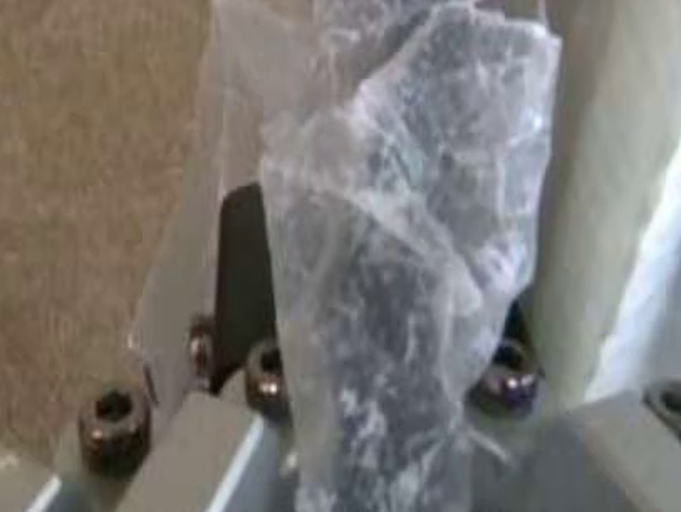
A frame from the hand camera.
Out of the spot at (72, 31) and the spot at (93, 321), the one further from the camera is the spot at (72, 31).
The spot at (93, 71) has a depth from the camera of 19.0 inches.
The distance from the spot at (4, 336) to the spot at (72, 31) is 6.3 inches.
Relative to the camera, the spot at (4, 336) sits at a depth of 15.7 inches.
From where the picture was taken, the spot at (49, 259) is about 16.7 inches away.
